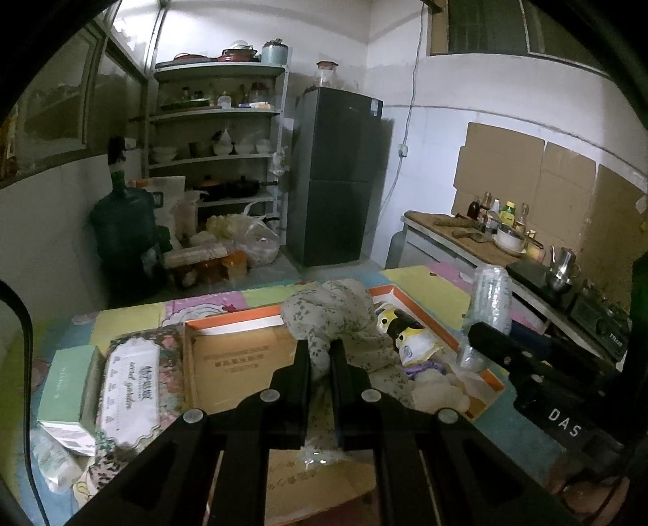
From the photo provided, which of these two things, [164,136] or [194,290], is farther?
[164,136]

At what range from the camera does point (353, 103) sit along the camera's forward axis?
4.725 ft

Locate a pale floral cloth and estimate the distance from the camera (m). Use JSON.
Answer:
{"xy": [336, 320], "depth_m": 0.122}

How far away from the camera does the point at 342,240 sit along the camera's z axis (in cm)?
213.6

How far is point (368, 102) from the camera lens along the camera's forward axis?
1.464 metres

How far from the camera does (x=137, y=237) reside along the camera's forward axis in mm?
676

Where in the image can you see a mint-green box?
(69,389)

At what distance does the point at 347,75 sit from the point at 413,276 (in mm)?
2370

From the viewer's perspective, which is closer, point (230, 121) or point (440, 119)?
point (440, 119)

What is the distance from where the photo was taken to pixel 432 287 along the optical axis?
0.444 meters

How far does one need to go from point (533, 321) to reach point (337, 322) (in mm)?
916

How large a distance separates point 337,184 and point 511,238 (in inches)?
52.19

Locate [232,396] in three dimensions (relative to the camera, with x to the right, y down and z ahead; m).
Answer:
(-0.088, 0.112, 0.216)

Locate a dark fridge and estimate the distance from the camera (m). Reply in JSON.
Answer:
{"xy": [340, 174], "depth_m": 1.777}

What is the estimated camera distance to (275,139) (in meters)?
1.602

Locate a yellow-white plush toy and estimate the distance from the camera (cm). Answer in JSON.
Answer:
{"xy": [409, 336], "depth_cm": 26.4}

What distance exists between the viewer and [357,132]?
161.4cm

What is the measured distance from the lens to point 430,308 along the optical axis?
15.12 inches

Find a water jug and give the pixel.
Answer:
(122,227)

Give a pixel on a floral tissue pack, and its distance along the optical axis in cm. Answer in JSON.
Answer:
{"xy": [130, 389], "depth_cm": 14.1}

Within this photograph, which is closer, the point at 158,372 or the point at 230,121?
the point at 158,372

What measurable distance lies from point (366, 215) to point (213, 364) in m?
2.066

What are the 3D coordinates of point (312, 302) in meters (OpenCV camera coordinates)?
(-0.005, 0.010, 0.126)
